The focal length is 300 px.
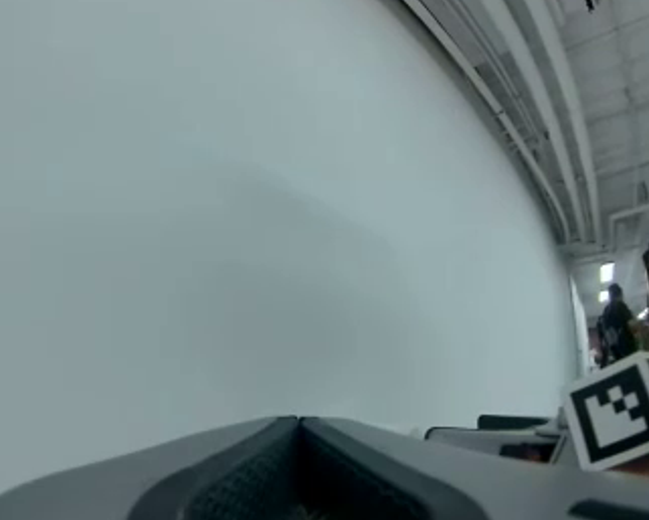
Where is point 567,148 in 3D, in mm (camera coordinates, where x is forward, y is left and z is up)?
(1850, -1762, 790)

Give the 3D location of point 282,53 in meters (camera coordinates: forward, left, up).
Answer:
(0.484, 0.070, 0.373)

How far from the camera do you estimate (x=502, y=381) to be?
89.5 cm

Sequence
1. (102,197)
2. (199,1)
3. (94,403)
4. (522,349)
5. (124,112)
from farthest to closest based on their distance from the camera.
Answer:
(522,349) > (199,1) > (124,112) > (102,197) > (94,403)

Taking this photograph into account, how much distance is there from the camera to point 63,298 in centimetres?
20.6

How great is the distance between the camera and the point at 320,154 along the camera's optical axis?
1.588 ft

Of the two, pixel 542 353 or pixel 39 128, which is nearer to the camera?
pixel 39 128

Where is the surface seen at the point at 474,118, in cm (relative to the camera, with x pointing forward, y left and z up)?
(138.5, -75.6, 70.1)

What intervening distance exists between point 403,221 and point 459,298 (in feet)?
0.925

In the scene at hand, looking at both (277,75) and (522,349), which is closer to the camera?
(277,75)

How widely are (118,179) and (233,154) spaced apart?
0.149 metres

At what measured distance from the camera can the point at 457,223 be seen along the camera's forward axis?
33.45 inches

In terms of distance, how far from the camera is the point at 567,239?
9.938ft

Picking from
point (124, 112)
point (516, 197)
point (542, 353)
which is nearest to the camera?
point (124, 112)

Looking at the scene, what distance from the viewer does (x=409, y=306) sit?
56.5 cm

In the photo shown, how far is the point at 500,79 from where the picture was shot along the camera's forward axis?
141.2cm

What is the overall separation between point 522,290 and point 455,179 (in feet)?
2.428

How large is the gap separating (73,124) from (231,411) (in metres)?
0.341

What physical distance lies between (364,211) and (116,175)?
1.280ft

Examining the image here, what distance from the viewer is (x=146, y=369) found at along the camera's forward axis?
0.796 ft

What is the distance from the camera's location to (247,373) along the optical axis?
313mm

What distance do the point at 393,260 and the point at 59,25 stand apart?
0.615 metres

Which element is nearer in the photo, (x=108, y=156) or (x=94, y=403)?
(x=94, y=403)
